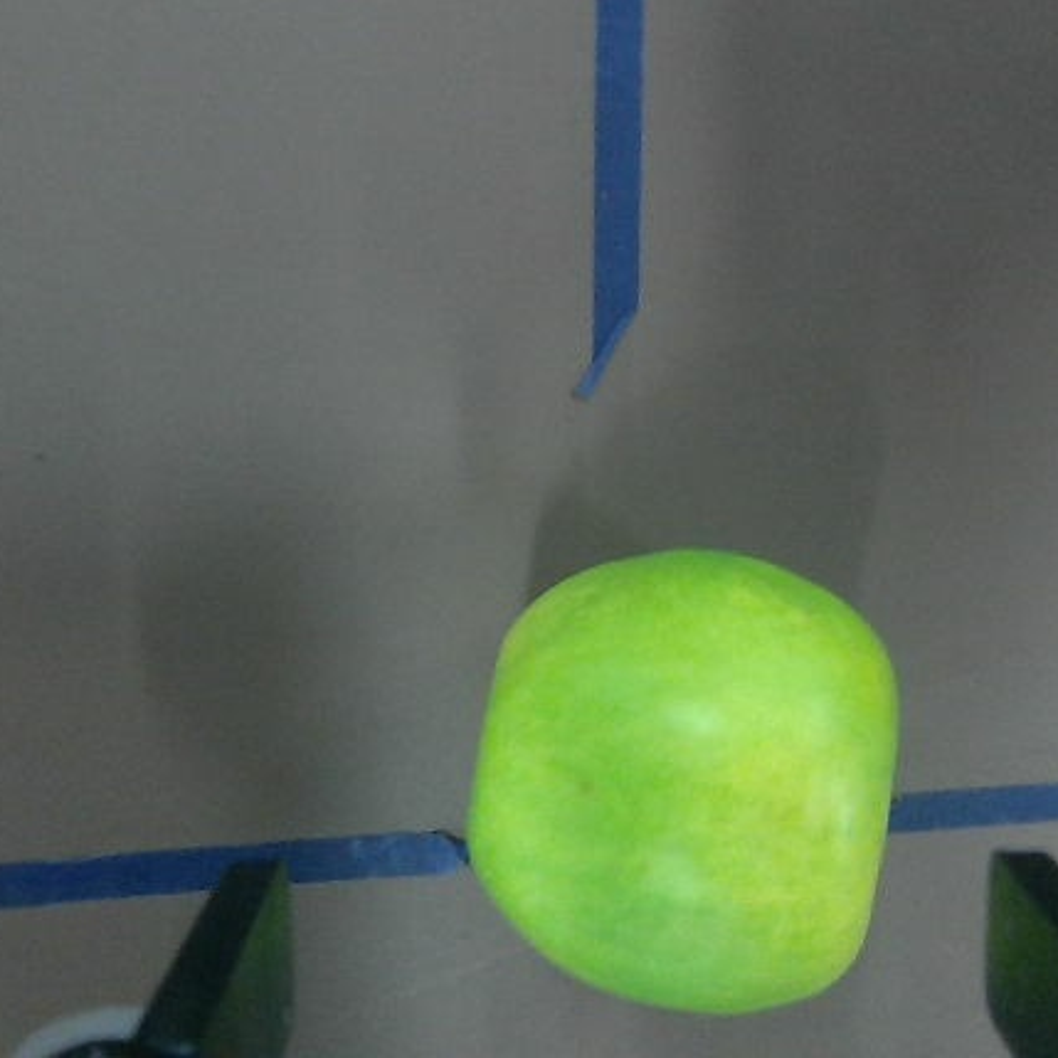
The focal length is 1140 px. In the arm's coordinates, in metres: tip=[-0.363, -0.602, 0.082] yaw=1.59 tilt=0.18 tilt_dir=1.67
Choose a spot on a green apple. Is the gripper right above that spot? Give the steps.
Green apple: at (679, 805)
Spot straight below the gripper: (589, 807)
Offset right in the image ≈ 0.013 m
Offset up in the image ≈ 0.002 m
Image right, in the arm's axes = (cos(yaw), sin(yaw)) = (cos(1.59), sin(1.59)) = (-0.019, 1.000)
Image up, in the arm's axes = (-sin(yaw), cos(yaw)) = (-1.000, -0.019)
Move = offset right × image right + offset up × image up = 0.013 × (-0.019, 1.000) + 0.002 × (-1.000, -0.019) = (-0.002, 0.013) m
Target = tip + move = (-0.363, -0.602) + (-0.002, 0.013) = (-0.365, -0.589) m
Distance to move = √((-0.002)² + 0.013²) = 0.013 m
Lined up (within 0.02 m)? 0.013 < 0.02, so yes
